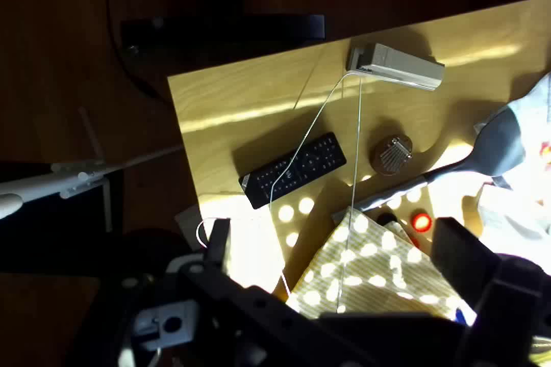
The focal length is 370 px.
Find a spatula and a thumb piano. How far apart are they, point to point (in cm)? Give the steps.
Spatula: at (494, 147), depth ≈ 57.4 cm
Thumb piano: at (392, 154), depth ≈ 56.8 cm
Gap in the image plane ≈ 15.9 cm
Depth gap = 57.4 − 56.8 = 0.6 cm
Straight-line distance = √(gap in the image plane² + depth gap²) = √(15.9² + 0.6²) = 15.9 cm
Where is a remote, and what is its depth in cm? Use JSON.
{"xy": [294, 170], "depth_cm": 55.6}
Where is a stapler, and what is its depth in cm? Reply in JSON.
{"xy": [401, 65], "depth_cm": 52.8}
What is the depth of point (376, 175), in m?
0.593
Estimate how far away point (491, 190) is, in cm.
59.7
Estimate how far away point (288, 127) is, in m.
0.574
